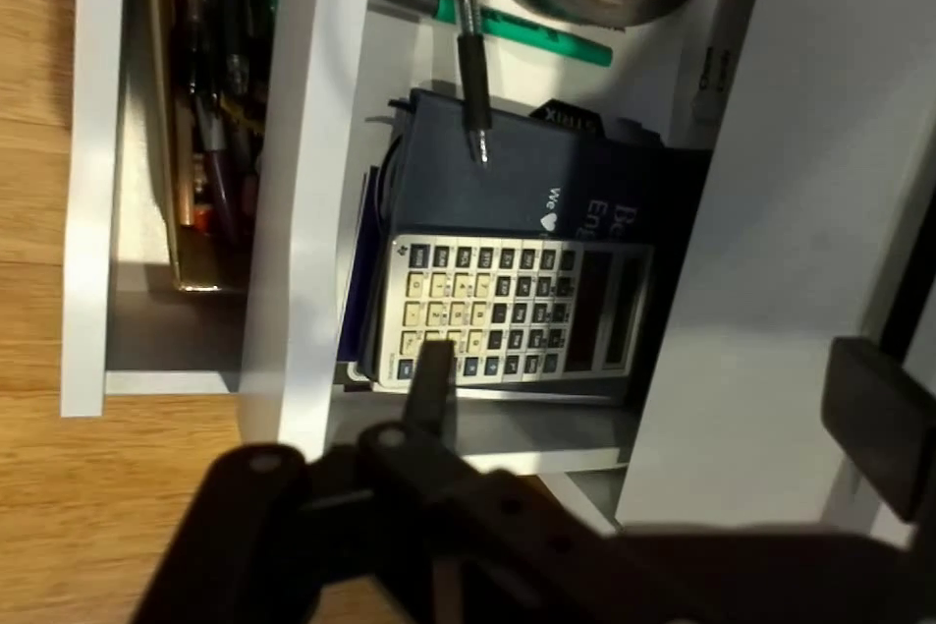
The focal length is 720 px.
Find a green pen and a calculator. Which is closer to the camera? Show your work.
Green pen: at (419, 0), depth ≈ 30.1 cm
Calculator: at (533, 303), depth ≈ 33.6 cm
Depths: 30.1 < 33.6
Answer: green pen
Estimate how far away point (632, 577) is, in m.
0.077
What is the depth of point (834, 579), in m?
0.087
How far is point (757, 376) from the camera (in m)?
0.253
